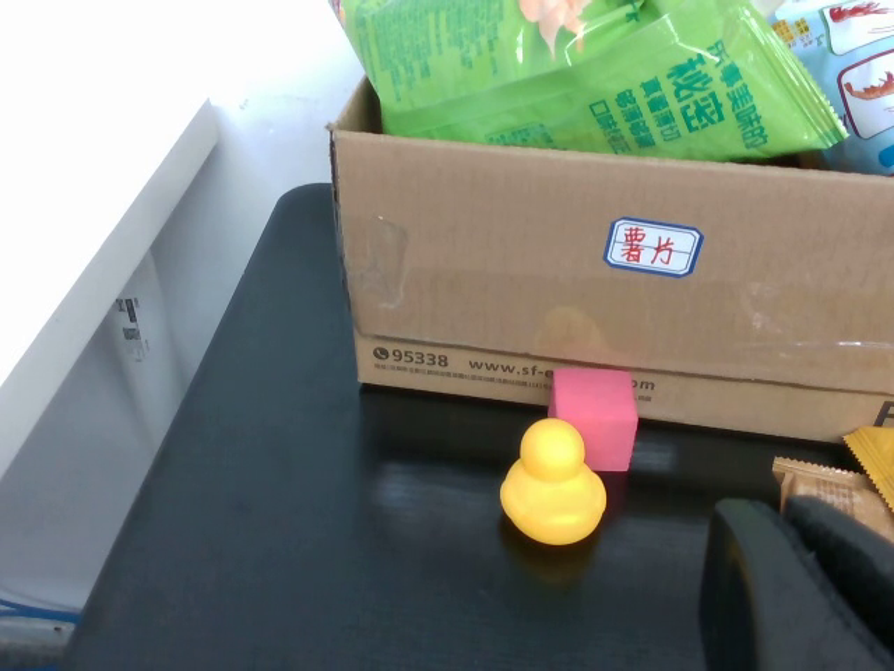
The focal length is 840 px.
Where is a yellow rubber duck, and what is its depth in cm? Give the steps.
Position in the image: (555, 482)
Endpoints: (534, 539), (580, 437)
Apparent size = √((580 - 534)² + (539 - 437)²) = 112 px
Actual size ≈ 4.9 cm
Depth = focal length · actual size / apparent size = 840 · 4.9 / 112 = 36.8 cm
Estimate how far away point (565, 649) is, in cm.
33.2
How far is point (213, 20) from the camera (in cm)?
55.8
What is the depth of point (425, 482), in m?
0.399
